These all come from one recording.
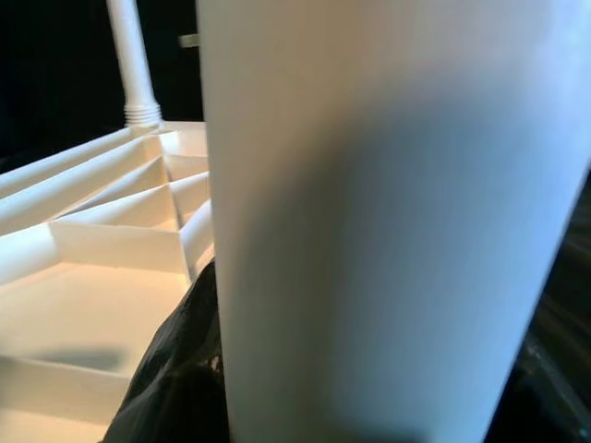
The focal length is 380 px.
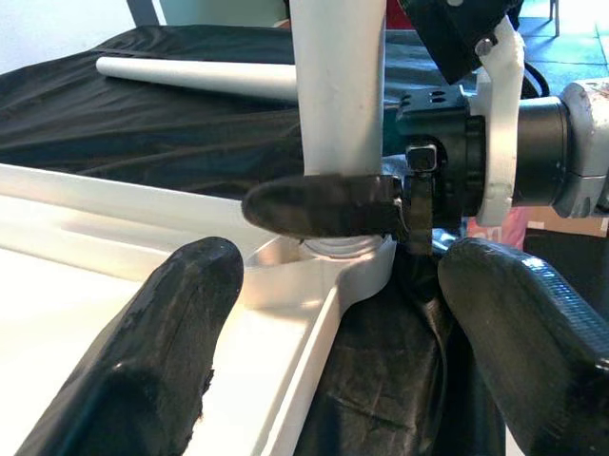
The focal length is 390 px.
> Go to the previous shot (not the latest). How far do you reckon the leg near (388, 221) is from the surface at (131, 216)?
28.6 cm.
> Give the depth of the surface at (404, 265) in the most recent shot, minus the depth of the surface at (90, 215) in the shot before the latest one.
-6.8 cm.
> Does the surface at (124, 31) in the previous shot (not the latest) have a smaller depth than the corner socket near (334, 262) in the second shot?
No.
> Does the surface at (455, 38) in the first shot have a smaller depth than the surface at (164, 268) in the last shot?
Yes.
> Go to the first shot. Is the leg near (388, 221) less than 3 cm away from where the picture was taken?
No.
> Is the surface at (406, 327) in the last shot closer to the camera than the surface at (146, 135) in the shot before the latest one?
Yes.
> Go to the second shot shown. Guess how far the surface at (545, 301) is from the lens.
6.5 cm.
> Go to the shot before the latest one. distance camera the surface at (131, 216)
29.8 cm.
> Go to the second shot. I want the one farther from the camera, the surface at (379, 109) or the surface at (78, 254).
The surface at (78, 254).
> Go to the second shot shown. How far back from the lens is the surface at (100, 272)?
23.1 cm.
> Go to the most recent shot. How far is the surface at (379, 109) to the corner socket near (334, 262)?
7.5 cm.
